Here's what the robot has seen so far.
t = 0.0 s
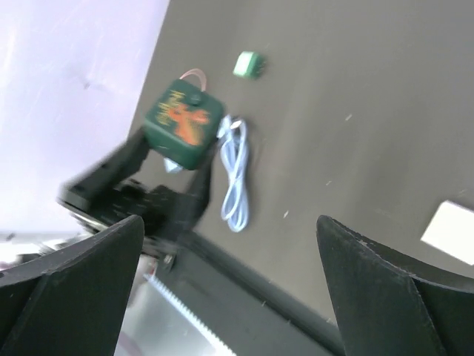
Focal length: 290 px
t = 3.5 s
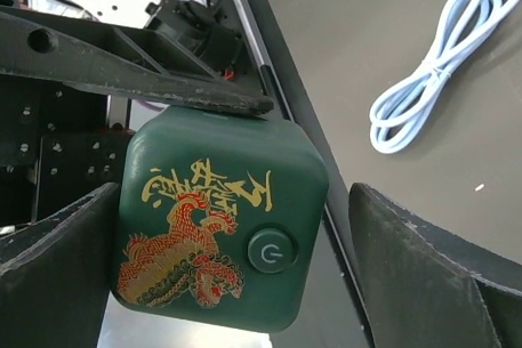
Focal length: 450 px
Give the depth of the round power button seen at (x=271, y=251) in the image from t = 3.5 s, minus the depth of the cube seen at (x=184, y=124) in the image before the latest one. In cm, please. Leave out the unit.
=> -12.8
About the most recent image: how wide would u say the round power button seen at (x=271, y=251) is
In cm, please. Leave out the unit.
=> 1.3
